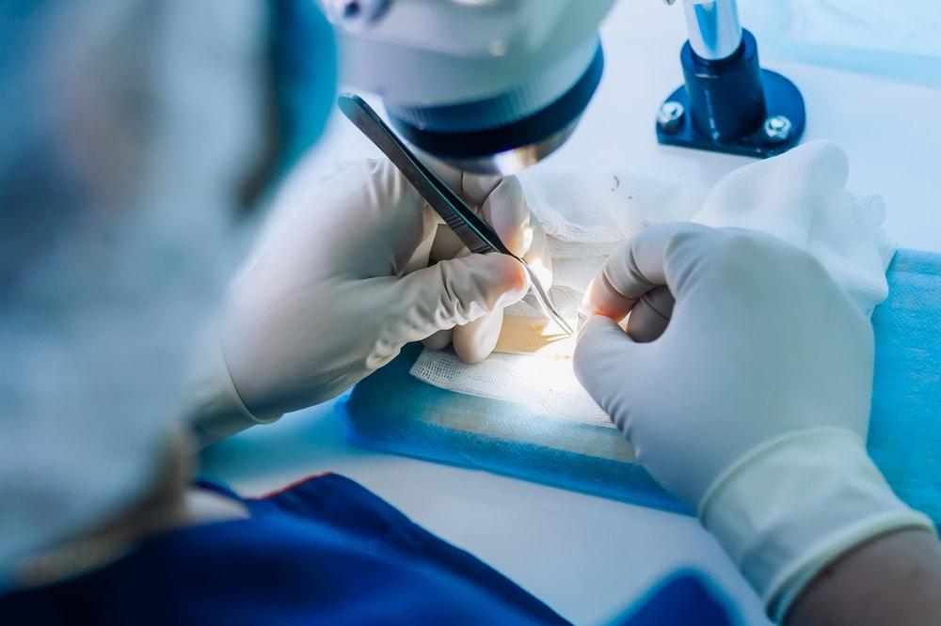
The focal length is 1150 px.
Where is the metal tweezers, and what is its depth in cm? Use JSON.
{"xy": [440, 196], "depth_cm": 50.6}
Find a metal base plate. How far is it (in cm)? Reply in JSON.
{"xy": [757, 139], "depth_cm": 60.5}
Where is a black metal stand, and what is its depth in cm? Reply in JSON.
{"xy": [732, 105], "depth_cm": 58.8}
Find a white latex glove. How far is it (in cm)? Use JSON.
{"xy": [743, 396], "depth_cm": 43.4}
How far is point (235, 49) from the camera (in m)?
0.292
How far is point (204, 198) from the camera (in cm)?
29.4
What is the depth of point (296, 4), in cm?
30.4
